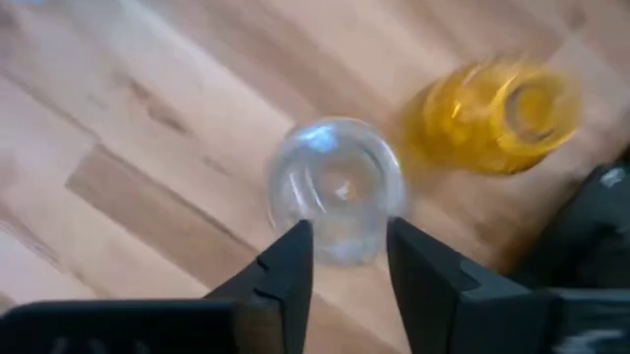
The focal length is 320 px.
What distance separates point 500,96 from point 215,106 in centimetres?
17.2

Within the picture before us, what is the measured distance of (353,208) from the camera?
0.755 ft

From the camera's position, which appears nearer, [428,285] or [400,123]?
[428,285]

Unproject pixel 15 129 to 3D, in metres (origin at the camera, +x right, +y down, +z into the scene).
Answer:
(-0.206, -0.033, 0.214)

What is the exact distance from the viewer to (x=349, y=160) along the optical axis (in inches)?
8.93

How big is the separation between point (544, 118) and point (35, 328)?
17.1cm

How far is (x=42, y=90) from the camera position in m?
0.212

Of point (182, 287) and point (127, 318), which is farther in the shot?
point (182, 287)

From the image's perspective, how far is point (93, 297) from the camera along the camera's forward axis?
0.227 metres

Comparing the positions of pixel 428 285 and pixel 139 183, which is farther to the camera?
pixel 139 183

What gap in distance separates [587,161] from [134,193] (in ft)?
1.078

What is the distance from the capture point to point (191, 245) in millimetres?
227

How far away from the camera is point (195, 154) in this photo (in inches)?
8.73

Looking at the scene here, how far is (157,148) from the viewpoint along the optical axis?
22.0 centimetres

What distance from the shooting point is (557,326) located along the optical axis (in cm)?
3.8

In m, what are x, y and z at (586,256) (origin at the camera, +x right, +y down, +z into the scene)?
(0.166, 0.049, 0.199)

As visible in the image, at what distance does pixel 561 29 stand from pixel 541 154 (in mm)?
146

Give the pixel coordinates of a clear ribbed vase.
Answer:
(335, 192)

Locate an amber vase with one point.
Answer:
(502, 112)
